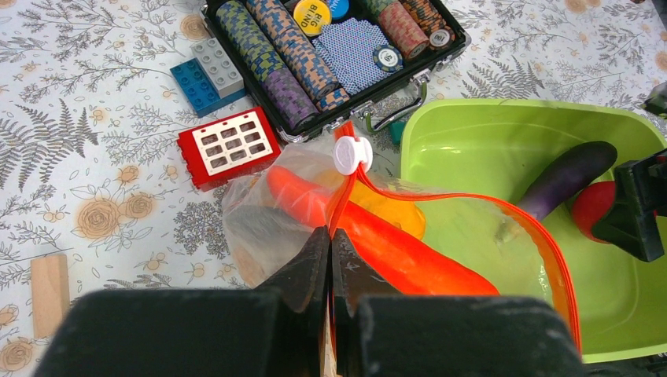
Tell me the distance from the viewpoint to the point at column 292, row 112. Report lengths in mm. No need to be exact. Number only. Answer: 381
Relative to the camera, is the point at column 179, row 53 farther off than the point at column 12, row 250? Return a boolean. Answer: true
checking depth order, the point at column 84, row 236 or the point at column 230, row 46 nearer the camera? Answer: point at column 84, row 236
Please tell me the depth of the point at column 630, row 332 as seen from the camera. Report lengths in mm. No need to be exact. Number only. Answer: 387
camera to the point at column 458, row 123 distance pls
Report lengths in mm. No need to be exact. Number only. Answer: 415
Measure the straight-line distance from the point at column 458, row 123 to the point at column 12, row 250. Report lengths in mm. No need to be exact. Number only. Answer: 506
